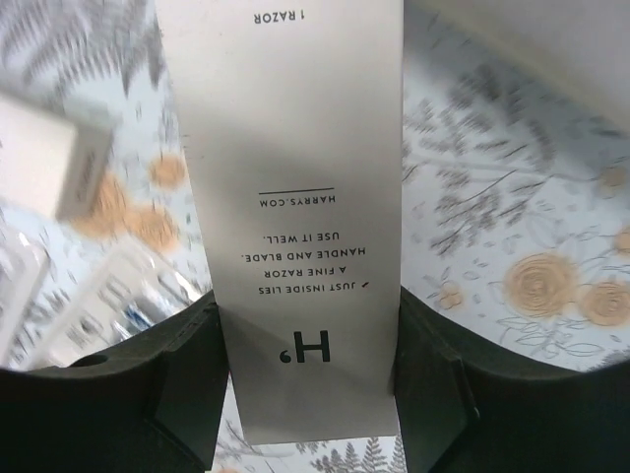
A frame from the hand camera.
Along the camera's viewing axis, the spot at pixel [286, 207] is 0.103m out.
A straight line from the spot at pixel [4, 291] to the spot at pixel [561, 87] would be 0.347m long.
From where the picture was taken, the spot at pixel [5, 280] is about 0.263m away.
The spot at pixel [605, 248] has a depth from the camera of 0.217m.
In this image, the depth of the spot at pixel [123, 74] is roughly 0.229m.
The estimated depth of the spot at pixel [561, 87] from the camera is 0.153m.
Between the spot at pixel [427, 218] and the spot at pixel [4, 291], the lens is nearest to the spot at pixel [427, 218].
